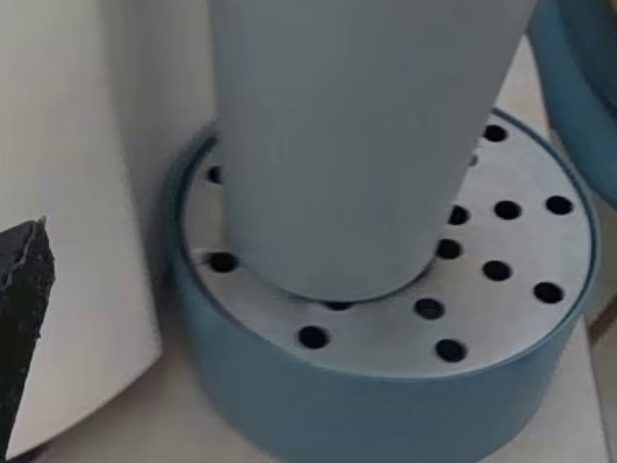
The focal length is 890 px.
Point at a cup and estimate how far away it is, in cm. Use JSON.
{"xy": [377, 33], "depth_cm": 17.2}
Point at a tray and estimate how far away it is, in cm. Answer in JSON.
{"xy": [377, 384], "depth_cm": 22.4}
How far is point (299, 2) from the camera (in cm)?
17.3
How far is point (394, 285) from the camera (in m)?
0.236
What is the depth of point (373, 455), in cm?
24.6
